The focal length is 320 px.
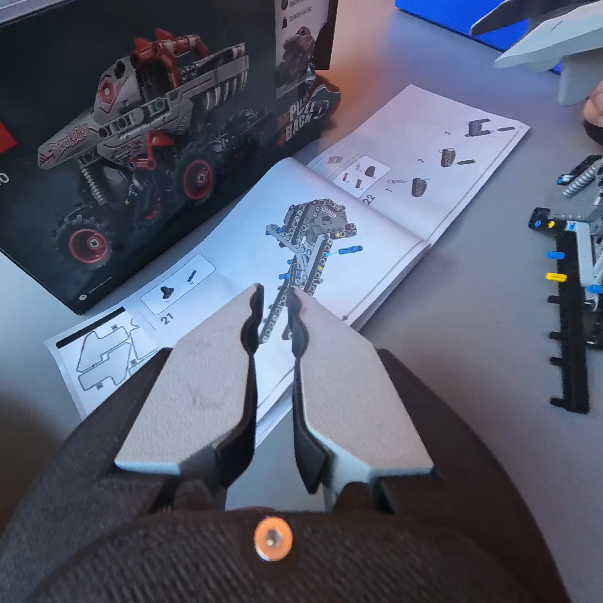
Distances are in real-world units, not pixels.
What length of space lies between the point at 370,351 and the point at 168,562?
0.226 ft

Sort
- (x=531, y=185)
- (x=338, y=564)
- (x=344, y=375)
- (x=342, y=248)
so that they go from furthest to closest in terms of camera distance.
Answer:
(x=531, y=185) > (x=342, y=248) > (x=344, y=375) > (x=338, y=564)

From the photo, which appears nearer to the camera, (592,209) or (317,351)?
(317,351)

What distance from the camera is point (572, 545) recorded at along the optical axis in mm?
158

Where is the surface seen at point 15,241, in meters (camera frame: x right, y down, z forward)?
(-0.144, -0.030, 0.150)

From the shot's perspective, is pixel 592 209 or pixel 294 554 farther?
pixel 592 209

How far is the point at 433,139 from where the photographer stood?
317 millimetres

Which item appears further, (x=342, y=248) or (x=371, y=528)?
(x=342, y=248)

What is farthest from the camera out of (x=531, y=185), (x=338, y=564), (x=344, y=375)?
(x=531, y=185)

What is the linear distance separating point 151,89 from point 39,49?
50 millimetres

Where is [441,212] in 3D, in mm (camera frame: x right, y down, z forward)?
(109, -69, 265)

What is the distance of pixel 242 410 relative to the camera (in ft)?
0.241

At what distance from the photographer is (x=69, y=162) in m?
0.151

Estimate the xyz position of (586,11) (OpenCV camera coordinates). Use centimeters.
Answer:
(16.5, -16.9, 21.0)

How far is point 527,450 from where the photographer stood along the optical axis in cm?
18.0

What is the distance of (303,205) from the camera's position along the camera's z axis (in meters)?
0.234

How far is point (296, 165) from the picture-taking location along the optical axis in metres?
0.252

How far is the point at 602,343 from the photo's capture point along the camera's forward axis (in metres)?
0.201

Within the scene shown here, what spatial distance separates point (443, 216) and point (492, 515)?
0.242 m

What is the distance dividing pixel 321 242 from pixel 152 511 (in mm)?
191

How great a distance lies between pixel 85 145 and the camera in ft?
0.503

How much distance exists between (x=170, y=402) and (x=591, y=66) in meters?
0.325

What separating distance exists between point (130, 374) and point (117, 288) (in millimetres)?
69
